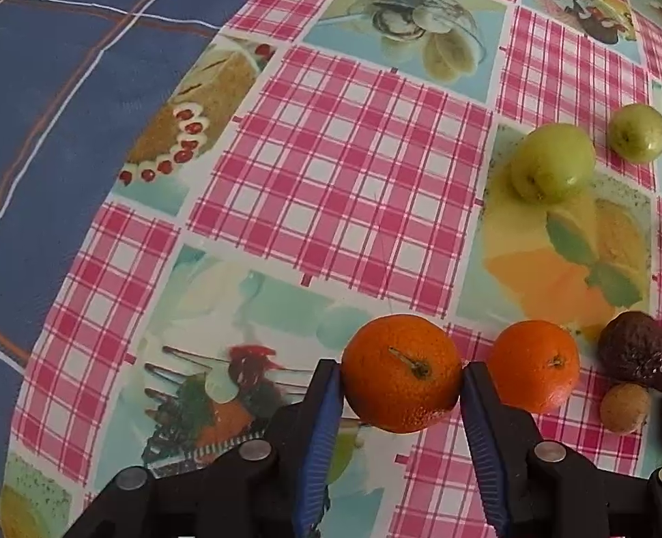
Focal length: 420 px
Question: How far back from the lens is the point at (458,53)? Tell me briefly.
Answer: Somewhere near 22.6 centimeters.

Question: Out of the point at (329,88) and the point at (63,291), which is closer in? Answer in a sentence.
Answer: The point at (63,291) is closer.

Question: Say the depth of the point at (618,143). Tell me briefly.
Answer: Approximately 19.5 centimeters.

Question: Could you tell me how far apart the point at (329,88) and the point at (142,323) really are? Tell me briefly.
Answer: Around 14.9 centimeters.

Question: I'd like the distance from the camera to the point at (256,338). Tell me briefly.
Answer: Approximately 16.8 centimeters.

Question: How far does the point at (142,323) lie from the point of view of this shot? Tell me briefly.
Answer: Roughly 16.6 centimeters from the viewpoint.

